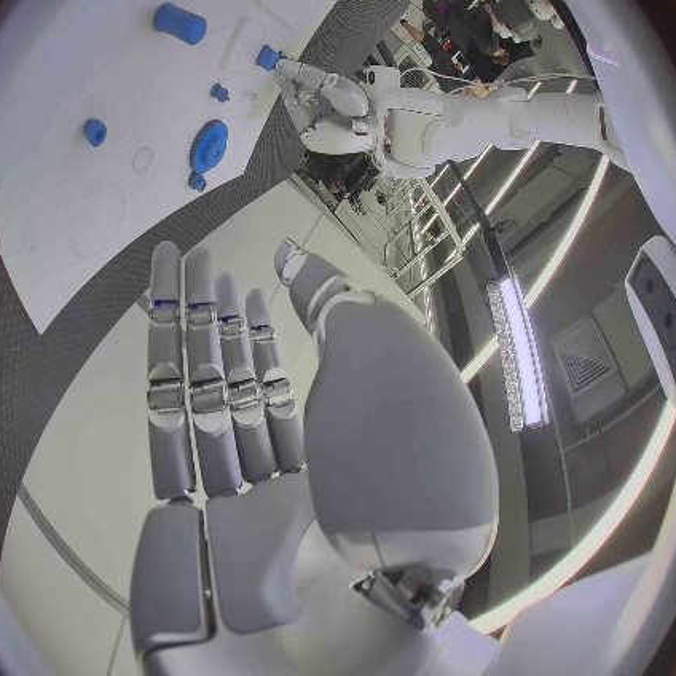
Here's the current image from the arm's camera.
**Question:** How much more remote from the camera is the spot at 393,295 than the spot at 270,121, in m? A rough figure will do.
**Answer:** 1.01 meters

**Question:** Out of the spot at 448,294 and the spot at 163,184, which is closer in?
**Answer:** the spot at 163,184

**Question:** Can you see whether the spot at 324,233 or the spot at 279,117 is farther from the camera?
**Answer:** the spot at 324,233

